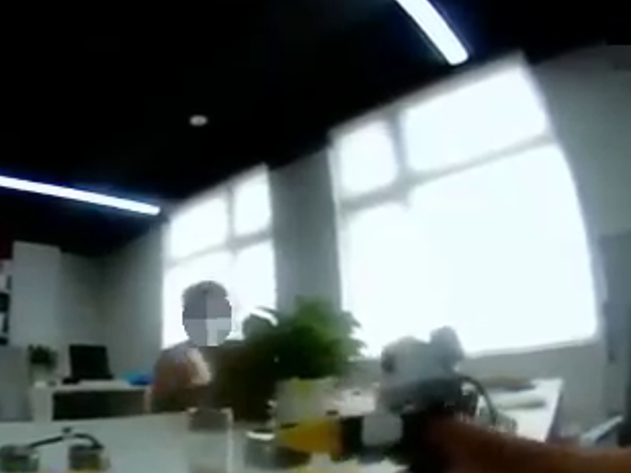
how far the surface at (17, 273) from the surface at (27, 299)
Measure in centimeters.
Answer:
Approx. 38.3 cm.
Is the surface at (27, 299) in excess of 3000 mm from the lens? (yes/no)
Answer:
Yes.
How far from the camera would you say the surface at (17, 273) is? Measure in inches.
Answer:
Approx. 172.7 in.
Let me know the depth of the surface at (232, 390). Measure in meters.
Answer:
Approx. 1.248 m.
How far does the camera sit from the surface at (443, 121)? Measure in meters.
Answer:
Approx. 2.830 m.
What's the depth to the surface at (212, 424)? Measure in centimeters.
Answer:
Approx. 46.7 cm.
